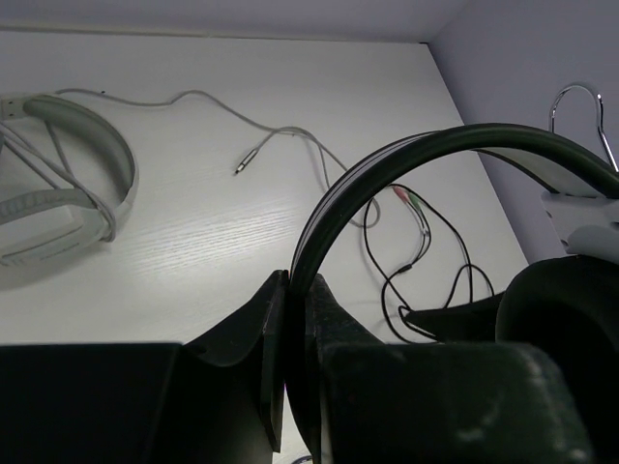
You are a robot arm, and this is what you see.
Q: Does pixel <529, 286> or pixel <516, 211> sit farther from the camera?
a: pixel <529, 286> b: pixel <516, 211>
A: b
Q: Does pixel <471, 258> or pixel <195, 206> sit farther from the camera?
a: pixel <195, 206> b: pixel <471, 258>
A: b
Q: Does pixel <33, 75> or pixel <488, 278> sit farther from the camera?
a: pixel <33, 75> b: pixel <488, 278>
A: b
Q: Find the depth of pixel <348, 133>.
a: 97.1 centimeters b: 137.1 centimeters c: 68.8 centimeters d: 193.6 centimeters
A: c
Q: How far is pixel <348, 133> to pixel <195, 206>?
a: 31.8 centimeters b: 15.8 centimeters
A: a
Q: What is the Euclidean distance between pixel <488, 278> and pixel <529, 286>?
a: 39.8 centimeters b: 64.0 centimeters c: 24.8 centimeters
A: b
